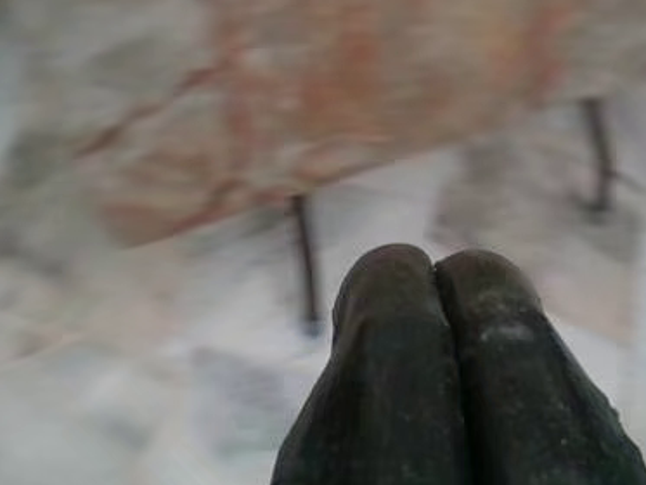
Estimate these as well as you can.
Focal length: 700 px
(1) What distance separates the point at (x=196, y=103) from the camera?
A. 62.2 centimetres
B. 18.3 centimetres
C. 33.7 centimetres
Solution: A
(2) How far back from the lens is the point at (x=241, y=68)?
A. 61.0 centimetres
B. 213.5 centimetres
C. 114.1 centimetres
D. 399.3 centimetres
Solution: A
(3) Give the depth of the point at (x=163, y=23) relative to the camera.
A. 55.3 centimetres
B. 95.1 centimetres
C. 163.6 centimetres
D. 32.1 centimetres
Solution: A
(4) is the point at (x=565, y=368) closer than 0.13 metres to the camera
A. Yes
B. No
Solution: A
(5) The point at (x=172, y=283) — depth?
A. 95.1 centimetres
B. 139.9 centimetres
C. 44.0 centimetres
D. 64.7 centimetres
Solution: A
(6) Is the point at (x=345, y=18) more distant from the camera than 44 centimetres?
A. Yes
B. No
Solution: A
